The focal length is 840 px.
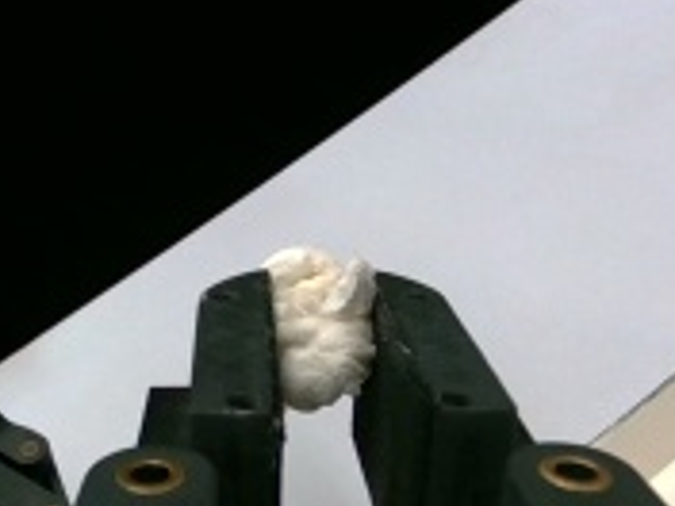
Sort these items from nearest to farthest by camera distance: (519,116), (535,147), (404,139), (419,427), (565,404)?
(419,427), (565,404), (535,147), (519,116), (404,139)

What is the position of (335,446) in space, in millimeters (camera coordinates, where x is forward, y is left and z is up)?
(303, 1, -71)

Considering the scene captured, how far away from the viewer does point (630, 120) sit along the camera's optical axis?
1.287 feet

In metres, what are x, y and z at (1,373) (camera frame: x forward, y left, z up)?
(0.486, 0.205, -0.074)

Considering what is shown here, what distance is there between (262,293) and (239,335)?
1.5cm

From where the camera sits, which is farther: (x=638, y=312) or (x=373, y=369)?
(x=638, y=312)

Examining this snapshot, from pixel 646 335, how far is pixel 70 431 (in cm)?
26.4

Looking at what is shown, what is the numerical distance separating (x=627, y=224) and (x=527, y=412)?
0.318 feet

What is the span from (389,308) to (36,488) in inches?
5.51

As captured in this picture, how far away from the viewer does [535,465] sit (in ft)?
0.243

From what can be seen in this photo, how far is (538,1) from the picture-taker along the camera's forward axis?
1.869 feet

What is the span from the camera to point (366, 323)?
105 millimetres

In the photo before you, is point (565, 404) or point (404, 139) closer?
point (565, 404)

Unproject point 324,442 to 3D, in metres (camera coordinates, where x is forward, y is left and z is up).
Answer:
(0.308, 0.006, -0.070)

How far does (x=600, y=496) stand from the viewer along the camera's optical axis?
70 mm

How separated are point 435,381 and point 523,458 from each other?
11mm

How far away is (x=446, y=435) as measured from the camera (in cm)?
7.8

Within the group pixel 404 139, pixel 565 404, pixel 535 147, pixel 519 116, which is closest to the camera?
pixel 565 404

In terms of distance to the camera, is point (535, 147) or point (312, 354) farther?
point (535, 147)

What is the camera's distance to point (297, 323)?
10.1 cm

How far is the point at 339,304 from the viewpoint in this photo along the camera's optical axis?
10.3 centimetres

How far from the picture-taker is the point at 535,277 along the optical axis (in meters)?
0.332

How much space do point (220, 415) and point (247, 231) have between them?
417 mm
